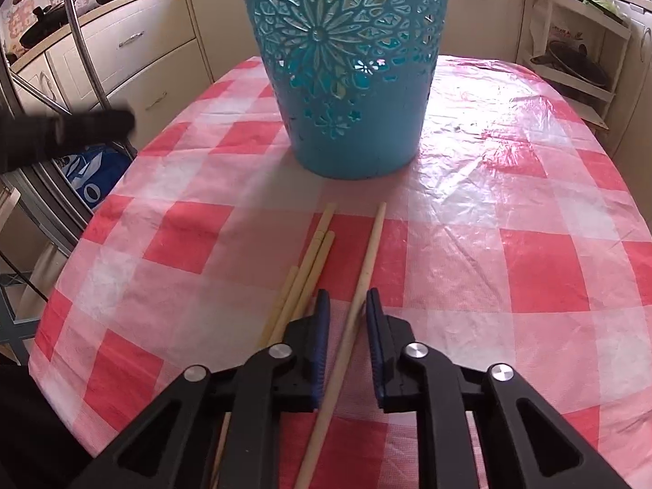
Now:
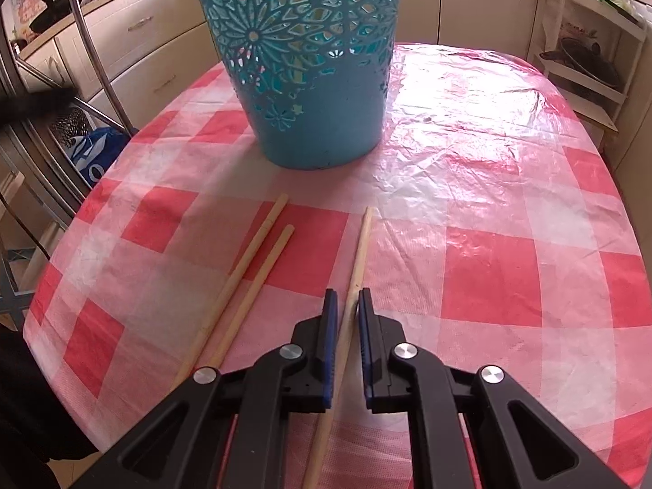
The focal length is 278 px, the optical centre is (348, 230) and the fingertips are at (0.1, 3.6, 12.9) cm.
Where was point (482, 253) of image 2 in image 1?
[534, 250]
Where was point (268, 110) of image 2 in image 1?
[320, 116]
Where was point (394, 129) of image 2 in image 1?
[429, 138]
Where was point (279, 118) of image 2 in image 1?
[333, 125]
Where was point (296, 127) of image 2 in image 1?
[348, 134]
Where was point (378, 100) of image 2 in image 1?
[424, 109]
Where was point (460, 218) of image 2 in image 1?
[508, 220]
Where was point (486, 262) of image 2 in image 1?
[539, 258]
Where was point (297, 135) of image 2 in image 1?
[348, 143]
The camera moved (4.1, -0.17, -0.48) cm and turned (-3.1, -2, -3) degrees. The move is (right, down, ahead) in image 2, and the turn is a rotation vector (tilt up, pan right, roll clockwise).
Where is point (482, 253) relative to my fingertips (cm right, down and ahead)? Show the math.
Same point in image 1: (534, 250)
Lens distortion: too large to triangulate
Estimated depth: about 13.9 cm
Right of the camera: about 7.3 cm
Down from the camera: about 1.3 cm
Offset = (right, down, depth) - fingertips = (7.3, 1.3, 13.9) - (0.1, 3.6, 12.9) = (7.2, -2.3, 1.0) cm
Between the fingers? no
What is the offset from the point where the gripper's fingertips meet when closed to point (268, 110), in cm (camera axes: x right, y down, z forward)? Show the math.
Same point in image 1: (320, 116)
Lens distortion: too large to triangulate
Estimated depth: about 15.0 cm
Right of the camera: about -4.8 cm
Down from the camera: about -7.2 cm
Offset = (right, down, depth) - fingertips = (-4.8, -7.2, 15.0) - (0.1, 3.6, 12.9) = (-4.9, -10.8, 2.1) cm
Between the fingers? no
